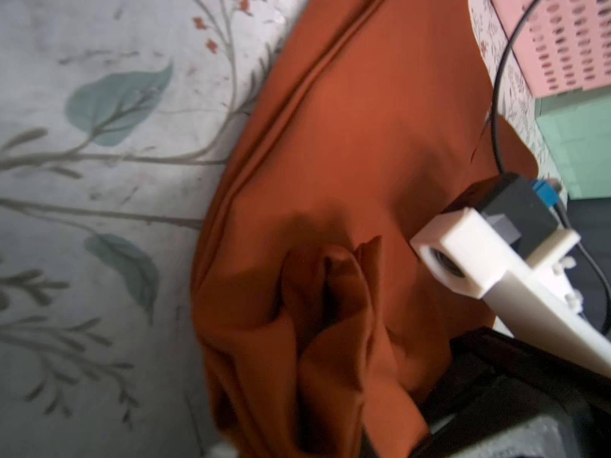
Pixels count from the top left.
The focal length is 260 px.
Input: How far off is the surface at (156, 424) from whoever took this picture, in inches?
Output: 3.0
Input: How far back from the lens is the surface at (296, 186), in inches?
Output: 3.9
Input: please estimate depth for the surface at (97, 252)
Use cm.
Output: 6.7
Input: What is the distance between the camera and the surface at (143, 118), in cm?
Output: 7.3
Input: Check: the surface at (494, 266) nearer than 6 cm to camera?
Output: no
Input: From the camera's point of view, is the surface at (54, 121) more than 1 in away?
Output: yes
